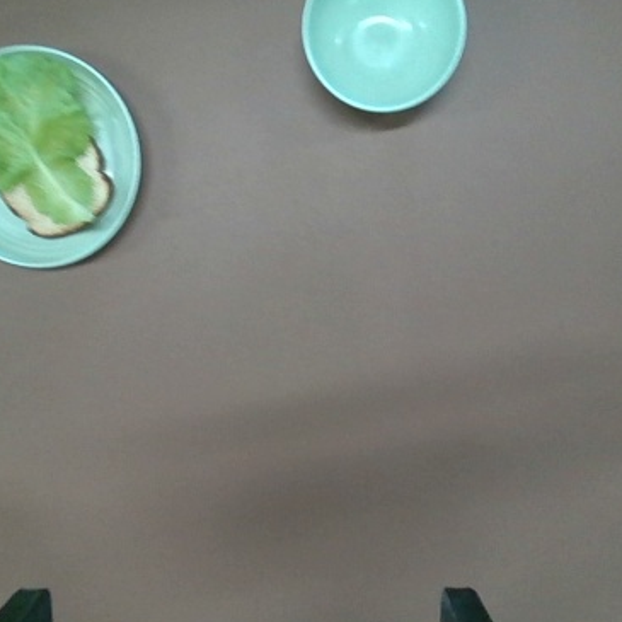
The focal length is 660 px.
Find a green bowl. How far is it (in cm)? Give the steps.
Location: (384, 9)
Opposite edges: (302, 27), (466, 27)
Size in the image = 466 - 302 = 164 px
True size: about 13.7 cm
Distance = focal length * true size / size in the image = 660 * 13.7 / 164 = 55.1 cm
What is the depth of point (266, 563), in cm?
68.5
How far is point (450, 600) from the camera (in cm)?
14.2
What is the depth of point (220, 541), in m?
0.684
